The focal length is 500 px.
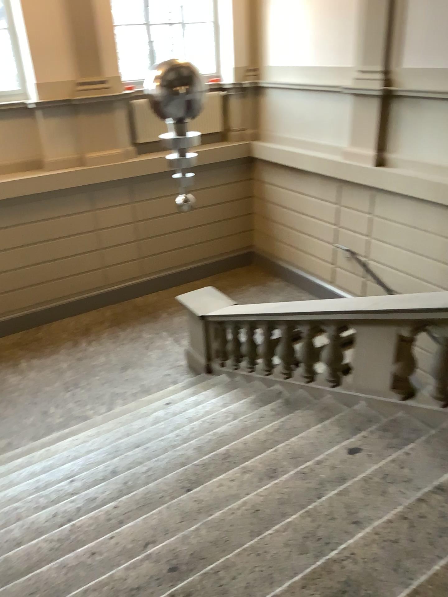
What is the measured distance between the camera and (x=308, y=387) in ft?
13.9

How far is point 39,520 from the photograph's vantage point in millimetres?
3166

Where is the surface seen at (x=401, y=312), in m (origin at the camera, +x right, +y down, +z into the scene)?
(1.11, 0.13, 3.10)

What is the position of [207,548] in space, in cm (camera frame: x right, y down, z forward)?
(-8, 126, 244)

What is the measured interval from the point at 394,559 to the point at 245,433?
5.81 ft

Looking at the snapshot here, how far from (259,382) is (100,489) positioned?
6.42 feet

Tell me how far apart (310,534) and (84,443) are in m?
2.71

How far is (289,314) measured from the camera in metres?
3.90

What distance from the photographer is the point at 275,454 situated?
3.22m

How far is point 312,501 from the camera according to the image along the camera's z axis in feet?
8.34

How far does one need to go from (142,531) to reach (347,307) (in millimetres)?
1923

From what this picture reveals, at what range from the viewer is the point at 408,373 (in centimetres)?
327

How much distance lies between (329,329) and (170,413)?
1.75 m

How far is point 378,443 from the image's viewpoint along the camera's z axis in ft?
9.84

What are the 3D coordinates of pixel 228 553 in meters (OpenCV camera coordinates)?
(0.03, 1.22, 2.32)

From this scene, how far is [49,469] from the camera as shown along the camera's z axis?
401cm

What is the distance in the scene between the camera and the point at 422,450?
2789 millimetres
